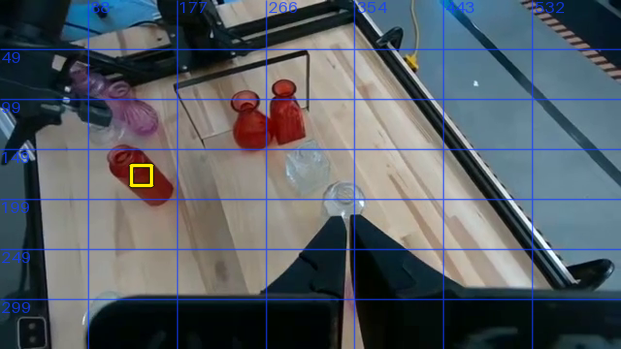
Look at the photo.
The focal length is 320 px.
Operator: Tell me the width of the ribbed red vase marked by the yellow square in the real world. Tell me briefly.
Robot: Around 5.0 centimetres across.
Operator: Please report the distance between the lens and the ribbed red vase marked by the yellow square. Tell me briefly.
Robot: Somewhere near 46.1 centimetres.
